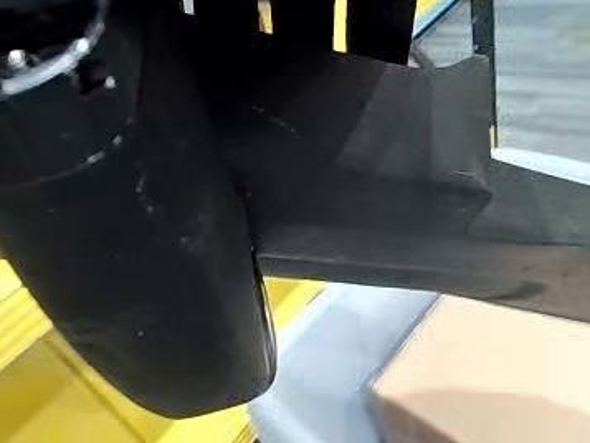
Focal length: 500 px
How far away does the spot at (194,113) sit from the point where this was shot, in inches? Number only.
=> 2.5
Estimate the distance from the camera to the spot at (204,326). (in inches) Number only.
=> 2.8
What's the camera depth reading for the spot at (159,14), in inches? Number only.
=> 2.3
Camera-to-spot at (136,281) range, in inches? Number only.
=> 2.6
